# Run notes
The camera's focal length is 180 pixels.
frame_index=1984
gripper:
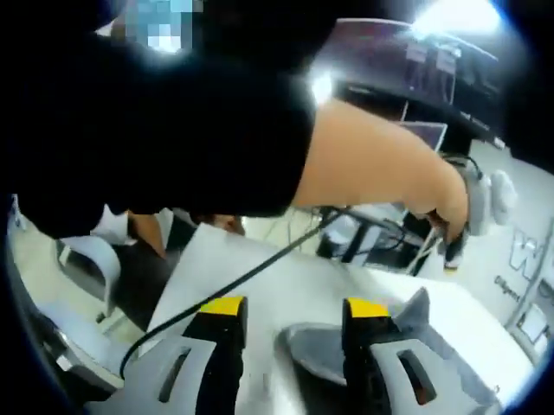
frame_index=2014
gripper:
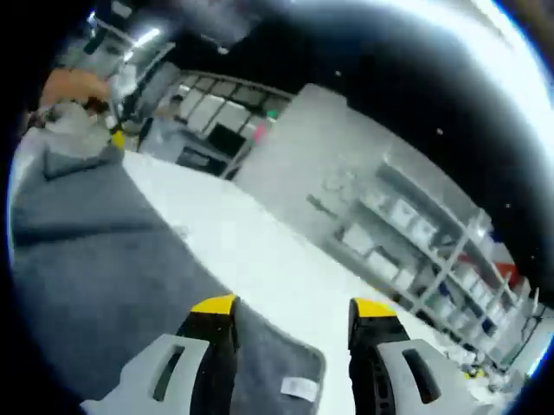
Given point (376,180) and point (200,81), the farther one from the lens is point (200,81).
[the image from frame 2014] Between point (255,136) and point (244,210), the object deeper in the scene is point (255,136).
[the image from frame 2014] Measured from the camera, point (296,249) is 70.4 centimetres away.
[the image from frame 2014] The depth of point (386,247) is 232.7 centimetres.
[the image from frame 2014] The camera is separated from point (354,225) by 210.3 centimetres.
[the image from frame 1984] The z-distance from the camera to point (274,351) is 12.8 centimetres.
